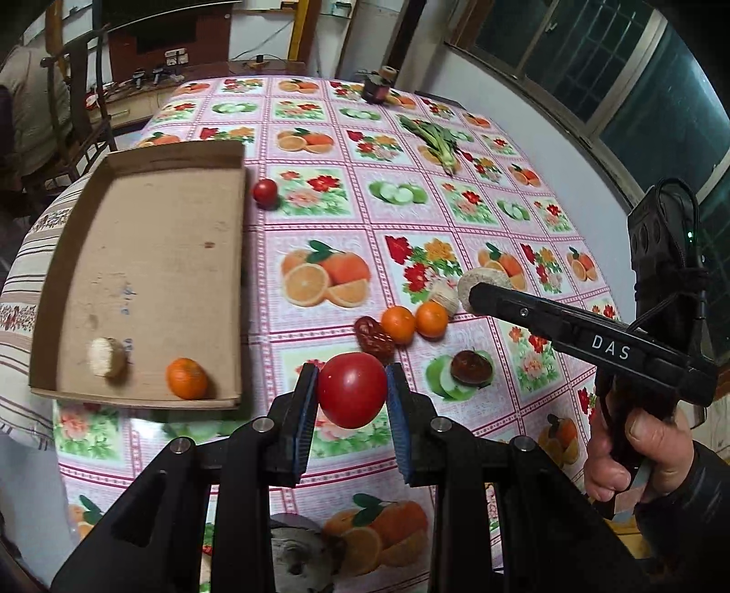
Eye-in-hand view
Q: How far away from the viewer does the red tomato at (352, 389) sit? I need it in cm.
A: 10.5 centimetres
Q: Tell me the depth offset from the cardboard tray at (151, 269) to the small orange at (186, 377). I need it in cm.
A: -5.2 centimetres
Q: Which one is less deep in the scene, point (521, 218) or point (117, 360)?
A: point (117, 360)
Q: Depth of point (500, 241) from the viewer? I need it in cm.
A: 37.7 centimetres
